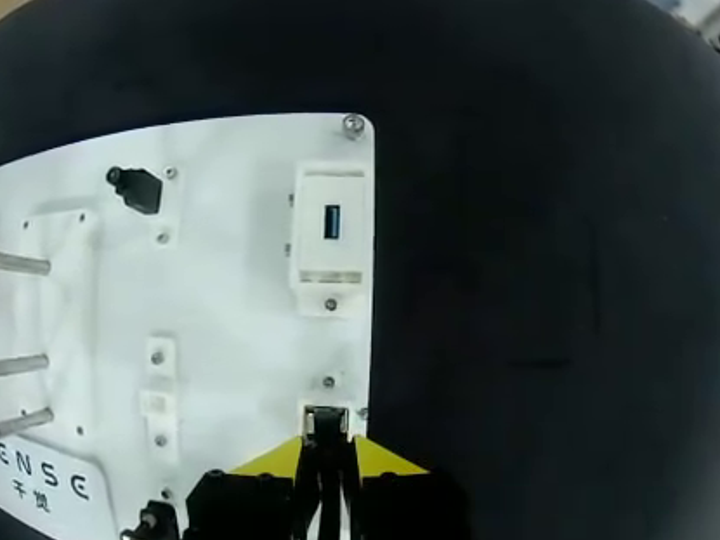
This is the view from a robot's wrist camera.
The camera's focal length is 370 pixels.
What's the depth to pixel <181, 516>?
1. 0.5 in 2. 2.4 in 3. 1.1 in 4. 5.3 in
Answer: 4. 5.3 in
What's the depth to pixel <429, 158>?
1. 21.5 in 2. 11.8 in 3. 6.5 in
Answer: 3. 6.5 in
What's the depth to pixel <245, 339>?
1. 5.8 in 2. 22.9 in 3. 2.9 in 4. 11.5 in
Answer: 1. 5.8 in
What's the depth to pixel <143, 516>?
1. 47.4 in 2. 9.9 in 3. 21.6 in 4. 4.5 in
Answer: 4. 4.5 in
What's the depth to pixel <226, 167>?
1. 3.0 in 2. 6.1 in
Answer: 2. 6.1 in
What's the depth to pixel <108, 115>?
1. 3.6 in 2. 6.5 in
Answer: 2. 6.5 in
